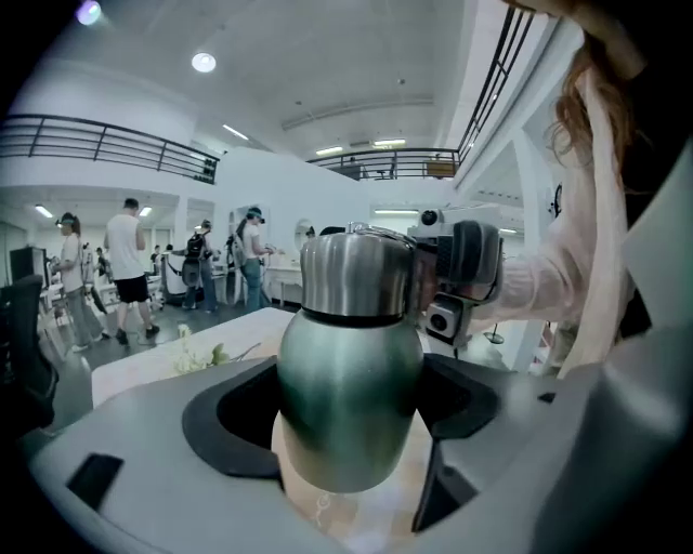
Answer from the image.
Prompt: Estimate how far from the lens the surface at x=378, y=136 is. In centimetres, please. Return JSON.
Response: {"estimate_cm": 555.1}

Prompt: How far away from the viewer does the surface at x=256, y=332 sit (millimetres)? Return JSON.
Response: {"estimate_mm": 496}

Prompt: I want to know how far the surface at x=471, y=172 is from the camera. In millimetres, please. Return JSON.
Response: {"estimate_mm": 2126}

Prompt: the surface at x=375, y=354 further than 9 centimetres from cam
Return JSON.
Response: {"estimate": true}

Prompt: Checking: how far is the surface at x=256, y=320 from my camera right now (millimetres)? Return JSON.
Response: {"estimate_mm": 586}

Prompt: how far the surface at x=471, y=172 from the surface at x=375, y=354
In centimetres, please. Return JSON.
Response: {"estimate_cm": 345.5}

